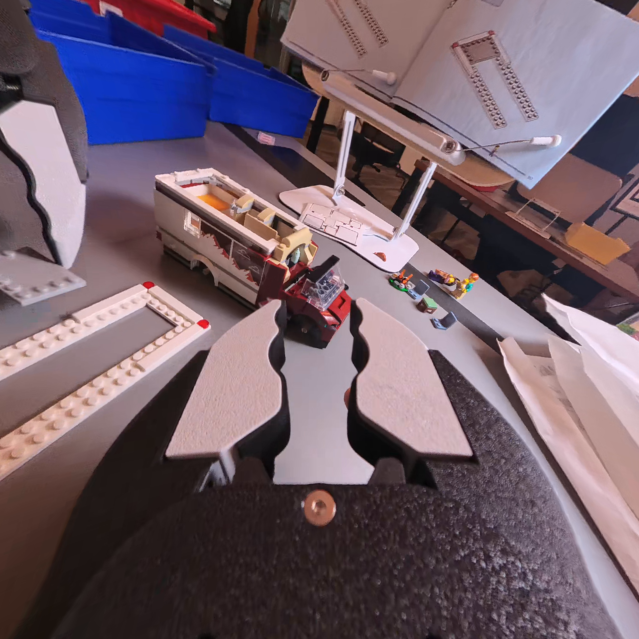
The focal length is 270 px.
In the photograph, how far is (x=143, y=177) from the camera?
0.326m

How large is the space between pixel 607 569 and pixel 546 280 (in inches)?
56.09

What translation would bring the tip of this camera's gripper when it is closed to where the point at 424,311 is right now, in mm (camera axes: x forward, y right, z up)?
(200, 135, 2)

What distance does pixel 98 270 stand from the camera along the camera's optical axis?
8.42 inches

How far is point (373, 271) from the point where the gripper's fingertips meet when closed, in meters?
0.246

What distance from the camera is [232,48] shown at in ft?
9.104

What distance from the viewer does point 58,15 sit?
0.384 m

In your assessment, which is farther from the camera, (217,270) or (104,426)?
(217,270)

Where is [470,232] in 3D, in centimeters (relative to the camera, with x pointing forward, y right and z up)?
(348.7, 195.9, 113.6)

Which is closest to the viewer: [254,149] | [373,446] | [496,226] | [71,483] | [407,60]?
[373,446]

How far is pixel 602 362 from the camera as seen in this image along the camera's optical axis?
249 millimetres

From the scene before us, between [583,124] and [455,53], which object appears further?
[455,53]

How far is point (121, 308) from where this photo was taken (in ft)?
0.637

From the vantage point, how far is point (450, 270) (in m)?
0.475

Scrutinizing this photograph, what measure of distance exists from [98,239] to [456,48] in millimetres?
383

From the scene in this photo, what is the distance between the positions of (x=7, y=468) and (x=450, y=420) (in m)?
0.187

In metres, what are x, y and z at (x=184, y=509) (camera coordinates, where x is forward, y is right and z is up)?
(0.049, -0.025, -0.035)

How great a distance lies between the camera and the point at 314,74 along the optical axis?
1.194 feet

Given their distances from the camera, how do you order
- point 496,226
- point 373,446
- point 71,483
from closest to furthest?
point 373,446, point 71,483, point 496,226

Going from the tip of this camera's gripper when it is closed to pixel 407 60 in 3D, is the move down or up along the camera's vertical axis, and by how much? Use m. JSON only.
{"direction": "up", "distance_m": 0.275}

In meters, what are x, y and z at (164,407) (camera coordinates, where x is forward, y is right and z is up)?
(0.073, -0.042, -0.024)

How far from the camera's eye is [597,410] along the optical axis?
265 mm

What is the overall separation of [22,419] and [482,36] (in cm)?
45.6

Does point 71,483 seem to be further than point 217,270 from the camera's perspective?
No

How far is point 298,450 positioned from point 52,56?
0.272 metres

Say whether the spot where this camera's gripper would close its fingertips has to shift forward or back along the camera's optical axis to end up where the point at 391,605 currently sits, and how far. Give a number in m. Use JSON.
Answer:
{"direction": "back", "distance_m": 0.105}

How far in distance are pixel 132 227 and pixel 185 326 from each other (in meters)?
0.137
